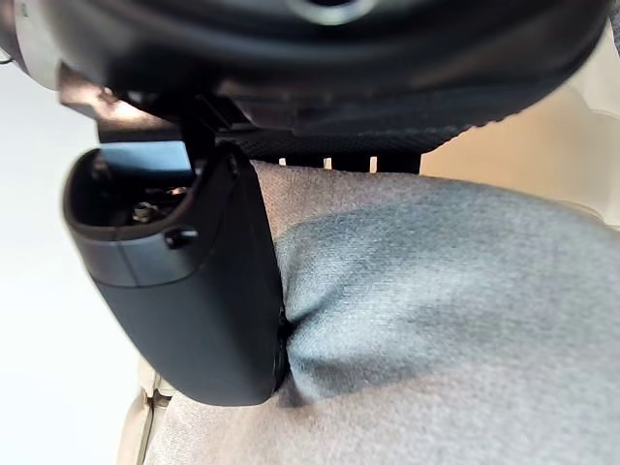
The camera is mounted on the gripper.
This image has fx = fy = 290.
What's the camera's distance to the point at (478, 401)?
6.1 cm
I'd like to know the distance between the point at (434, 217) and the point at (478, 401).
4.3 cm
ok so the point at (374, 408) and the point at (331, 41), which one is further away from the camera in this shot
the point at (374, 408)
Find the depth of the point at (394, 258).
7.5 cm
